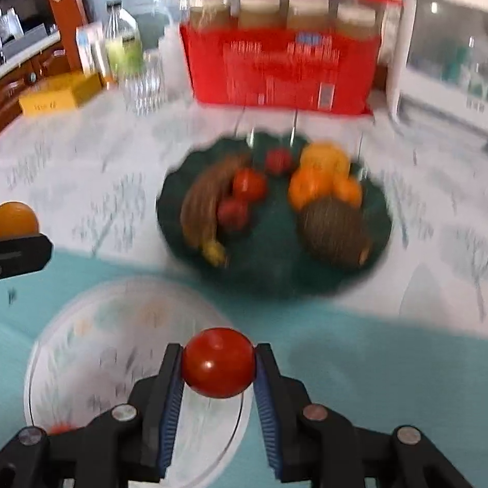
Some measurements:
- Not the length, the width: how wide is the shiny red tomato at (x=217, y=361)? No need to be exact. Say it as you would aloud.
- twenty-six millimetres
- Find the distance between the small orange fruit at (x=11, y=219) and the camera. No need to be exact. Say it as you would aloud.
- one hundred thirty millimetres
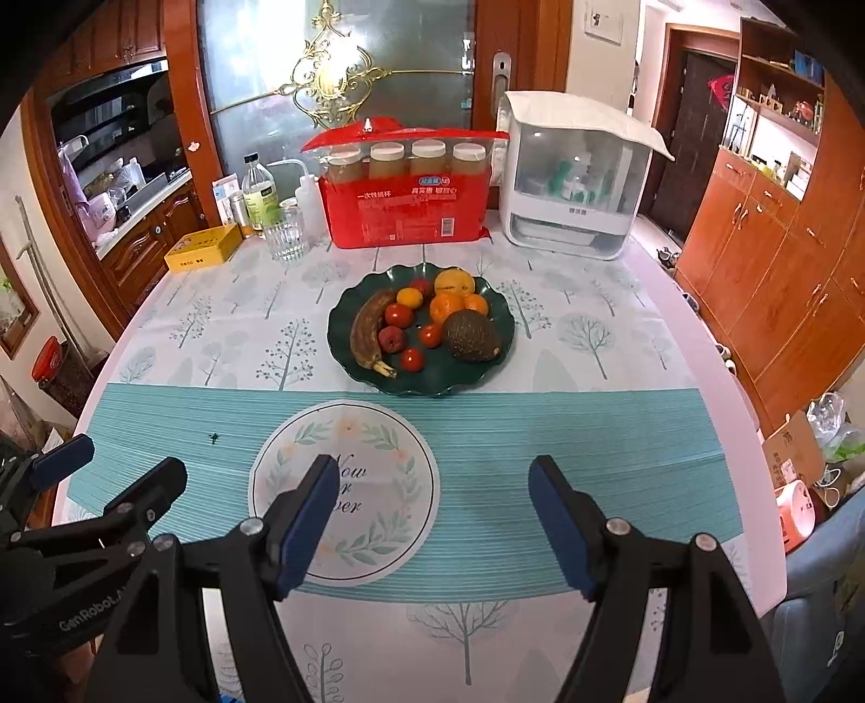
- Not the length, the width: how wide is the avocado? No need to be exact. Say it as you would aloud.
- sixty-five millimetres
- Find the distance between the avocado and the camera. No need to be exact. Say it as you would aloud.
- three hundred sixty-two millimetres
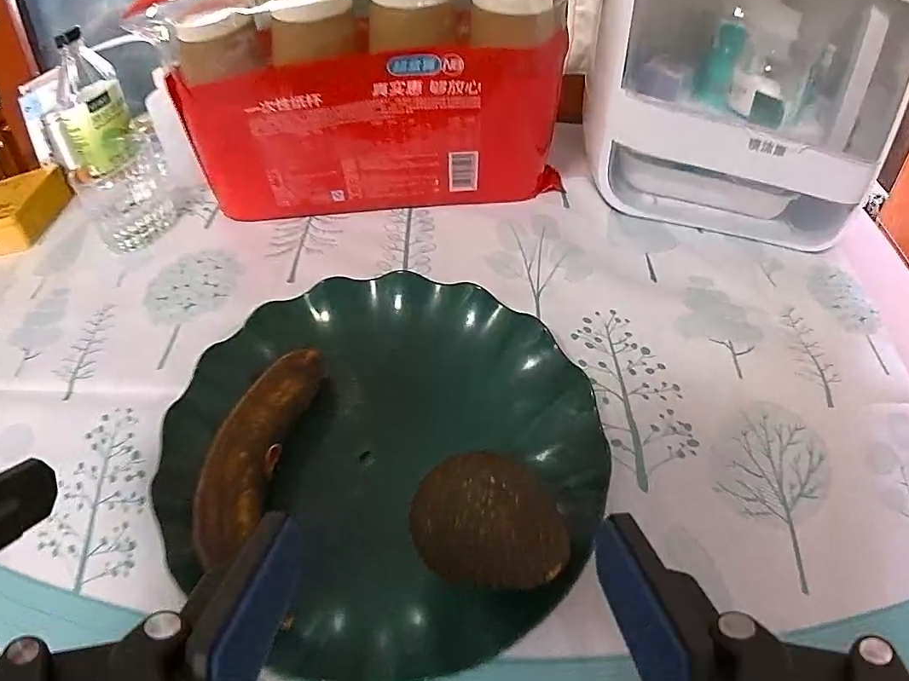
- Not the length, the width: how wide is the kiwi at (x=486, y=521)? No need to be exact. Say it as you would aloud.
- sixty-five millimetres
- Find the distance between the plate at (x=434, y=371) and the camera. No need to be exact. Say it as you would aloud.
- three hundred two millimetres
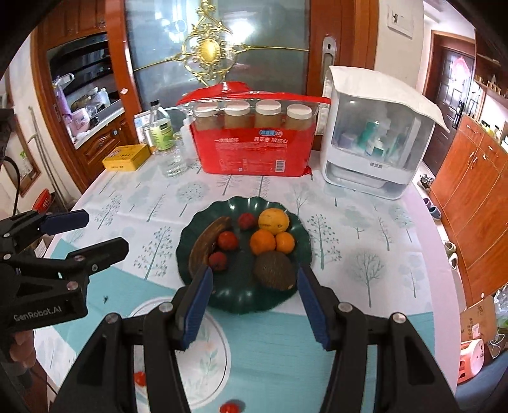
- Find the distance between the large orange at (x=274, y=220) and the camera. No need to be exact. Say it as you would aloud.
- three hundred thirty-seven millimetres
